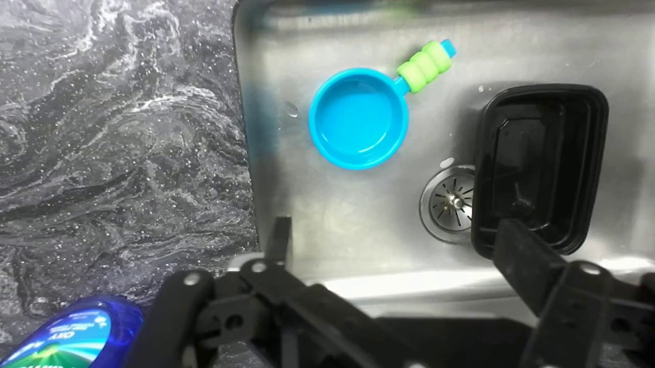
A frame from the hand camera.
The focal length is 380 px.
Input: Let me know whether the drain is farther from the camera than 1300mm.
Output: no
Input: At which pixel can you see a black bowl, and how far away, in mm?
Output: (537,168), 515mm
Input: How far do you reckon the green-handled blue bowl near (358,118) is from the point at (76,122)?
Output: My estimate is 299mm.
